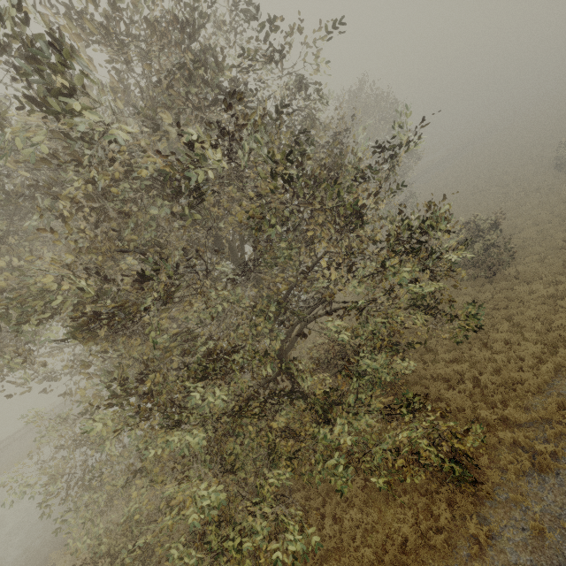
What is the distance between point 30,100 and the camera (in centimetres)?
340

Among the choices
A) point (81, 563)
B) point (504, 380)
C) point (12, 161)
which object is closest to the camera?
point (12, 161)

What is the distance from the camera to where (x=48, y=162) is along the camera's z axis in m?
3.96

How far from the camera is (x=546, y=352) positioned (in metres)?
11.8

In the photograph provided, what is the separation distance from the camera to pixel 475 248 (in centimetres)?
1611

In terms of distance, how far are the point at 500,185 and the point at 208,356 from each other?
32280 millimetres

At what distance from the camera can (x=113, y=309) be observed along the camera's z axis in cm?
439

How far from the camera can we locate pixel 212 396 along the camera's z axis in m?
5.63

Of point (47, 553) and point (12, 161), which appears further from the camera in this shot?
point (47, 553)

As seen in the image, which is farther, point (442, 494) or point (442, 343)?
point (442, 343)

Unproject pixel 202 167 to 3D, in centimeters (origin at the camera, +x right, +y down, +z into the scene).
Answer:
(-118, -170, 416)

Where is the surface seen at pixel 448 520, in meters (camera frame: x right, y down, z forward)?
(5.00, 7.16, 8.53)

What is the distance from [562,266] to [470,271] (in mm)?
4098

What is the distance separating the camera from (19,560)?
563 inches

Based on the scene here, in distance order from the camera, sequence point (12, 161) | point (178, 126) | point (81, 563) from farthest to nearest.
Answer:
point (81, 563)
point (12, 161)
point (178, 126)

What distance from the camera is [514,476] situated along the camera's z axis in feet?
27.8

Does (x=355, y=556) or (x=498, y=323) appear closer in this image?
(x=355, y=556)

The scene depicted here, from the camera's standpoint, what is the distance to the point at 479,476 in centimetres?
912

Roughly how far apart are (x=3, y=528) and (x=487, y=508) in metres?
25.6

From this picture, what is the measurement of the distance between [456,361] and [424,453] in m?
7.77

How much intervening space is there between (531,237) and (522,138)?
31869 millimetres
